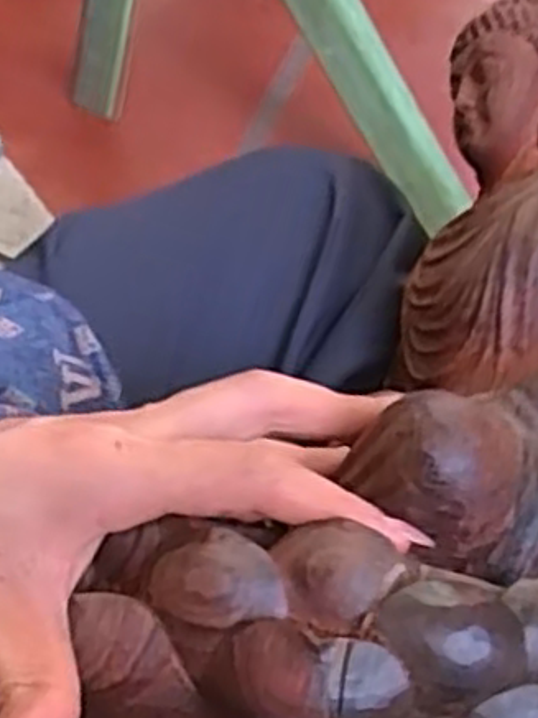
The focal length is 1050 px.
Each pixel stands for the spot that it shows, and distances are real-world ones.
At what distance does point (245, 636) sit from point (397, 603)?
0.037 m

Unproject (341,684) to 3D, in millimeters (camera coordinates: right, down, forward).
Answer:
(17, 75, 233)

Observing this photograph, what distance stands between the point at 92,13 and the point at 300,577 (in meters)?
0.607

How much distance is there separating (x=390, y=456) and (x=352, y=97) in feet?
1.536

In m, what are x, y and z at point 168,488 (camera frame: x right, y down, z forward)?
(-0.024, 0.032, 0.257)

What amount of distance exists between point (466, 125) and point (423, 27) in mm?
536

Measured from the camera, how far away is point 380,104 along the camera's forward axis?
69.6 centimetres

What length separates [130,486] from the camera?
0.257m

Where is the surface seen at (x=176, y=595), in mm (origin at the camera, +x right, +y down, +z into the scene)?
(-22, 57, 248)

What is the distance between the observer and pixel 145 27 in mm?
897

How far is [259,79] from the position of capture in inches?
33.17

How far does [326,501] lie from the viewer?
26.0cm

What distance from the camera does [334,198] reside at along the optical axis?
1.587ft

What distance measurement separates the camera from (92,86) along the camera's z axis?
823mm

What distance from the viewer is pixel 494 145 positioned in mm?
410

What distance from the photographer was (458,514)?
26.8cm
